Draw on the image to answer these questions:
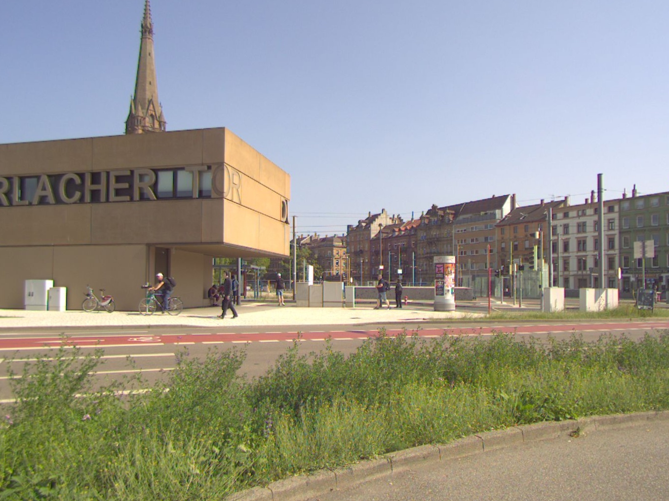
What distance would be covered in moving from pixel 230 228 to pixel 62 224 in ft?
25.3

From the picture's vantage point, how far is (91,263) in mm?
21224

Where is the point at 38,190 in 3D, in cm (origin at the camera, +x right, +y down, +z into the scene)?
(-1353, -265, 2200)

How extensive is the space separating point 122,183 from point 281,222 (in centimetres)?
913

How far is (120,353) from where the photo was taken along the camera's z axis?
357 inches

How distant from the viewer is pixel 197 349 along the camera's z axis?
9.71 meters

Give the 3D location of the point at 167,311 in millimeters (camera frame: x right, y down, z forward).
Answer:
(-6651, 2353, 19119)

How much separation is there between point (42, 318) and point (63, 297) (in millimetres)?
6753

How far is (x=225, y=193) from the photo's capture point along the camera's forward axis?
67.5 ft

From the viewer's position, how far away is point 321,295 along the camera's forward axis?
91.9ft

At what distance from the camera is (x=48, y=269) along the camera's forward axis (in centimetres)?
2167

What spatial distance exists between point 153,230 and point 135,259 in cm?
149

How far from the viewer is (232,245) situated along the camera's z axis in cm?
2305

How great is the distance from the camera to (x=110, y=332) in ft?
39.8

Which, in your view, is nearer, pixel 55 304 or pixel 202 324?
pixel 202 324

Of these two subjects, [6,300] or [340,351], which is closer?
[340,351]

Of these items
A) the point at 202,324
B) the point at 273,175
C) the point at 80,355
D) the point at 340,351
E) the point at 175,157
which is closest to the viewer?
the point at 80,355

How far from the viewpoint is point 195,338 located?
1153 cm

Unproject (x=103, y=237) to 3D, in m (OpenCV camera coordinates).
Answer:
(-10.22, -0.52, 21.24)

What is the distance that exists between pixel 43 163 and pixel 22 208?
2.27 metres

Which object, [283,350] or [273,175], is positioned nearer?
[283,350]

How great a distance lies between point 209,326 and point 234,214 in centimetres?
756

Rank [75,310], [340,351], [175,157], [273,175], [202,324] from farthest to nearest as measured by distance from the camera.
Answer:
[273,175] > [175,157] > [75,310] > [202,324] > [340,351]
